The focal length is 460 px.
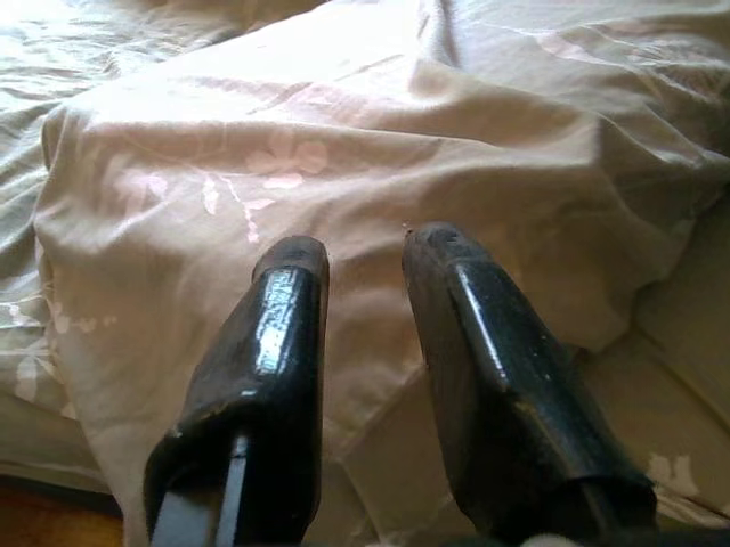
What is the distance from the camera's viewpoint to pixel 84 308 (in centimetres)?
27.8

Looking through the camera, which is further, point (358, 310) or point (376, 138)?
point (376, 138)

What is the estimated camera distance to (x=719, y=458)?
0.791 ft

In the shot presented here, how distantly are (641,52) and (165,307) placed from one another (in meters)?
0.30

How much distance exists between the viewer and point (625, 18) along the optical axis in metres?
0.29

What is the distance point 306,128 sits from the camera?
231mm

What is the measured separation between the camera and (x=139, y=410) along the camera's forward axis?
242 millimetres

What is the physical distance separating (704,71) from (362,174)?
8.58 inches

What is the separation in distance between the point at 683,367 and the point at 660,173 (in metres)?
0.13

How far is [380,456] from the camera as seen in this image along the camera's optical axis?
16.3 cm

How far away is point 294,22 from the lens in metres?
0.39

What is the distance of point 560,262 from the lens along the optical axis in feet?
0.64

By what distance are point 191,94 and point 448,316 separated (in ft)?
0.94

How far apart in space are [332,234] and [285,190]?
44 millimetres

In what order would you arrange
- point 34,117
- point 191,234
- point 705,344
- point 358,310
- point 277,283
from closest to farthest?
point 277,283 → point 358,310 → point 191,234 → point 705,344 → point 34,117

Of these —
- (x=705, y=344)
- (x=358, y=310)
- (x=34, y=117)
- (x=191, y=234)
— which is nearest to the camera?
(x=358, y=310)

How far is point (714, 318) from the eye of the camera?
291mm

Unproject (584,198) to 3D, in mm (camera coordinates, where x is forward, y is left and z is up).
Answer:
(194, -93, 29)

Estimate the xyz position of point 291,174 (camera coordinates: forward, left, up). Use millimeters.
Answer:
(218, 35, 44)

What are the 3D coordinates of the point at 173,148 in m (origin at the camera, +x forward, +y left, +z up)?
(0.259, 0.108, 0.068)

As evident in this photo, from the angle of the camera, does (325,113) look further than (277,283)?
Yes

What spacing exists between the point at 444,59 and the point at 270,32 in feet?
0.57
